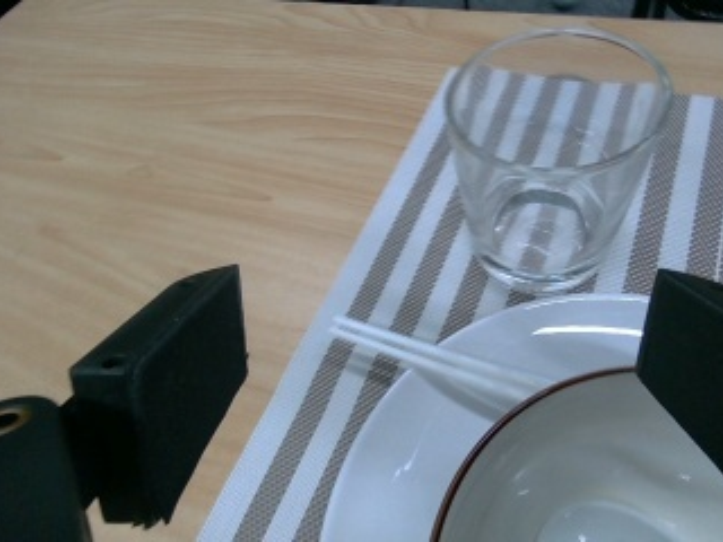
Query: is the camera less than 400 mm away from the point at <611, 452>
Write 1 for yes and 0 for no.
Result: 1
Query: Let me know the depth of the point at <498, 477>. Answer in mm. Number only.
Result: 132
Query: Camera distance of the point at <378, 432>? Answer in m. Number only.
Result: 0.184
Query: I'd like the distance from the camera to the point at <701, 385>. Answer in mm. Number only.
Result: 76
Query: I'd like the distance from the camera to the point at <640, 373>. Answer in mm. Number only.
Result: 92
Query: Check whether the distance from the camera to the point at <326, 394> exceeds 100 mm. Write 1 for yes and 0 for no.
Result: 1
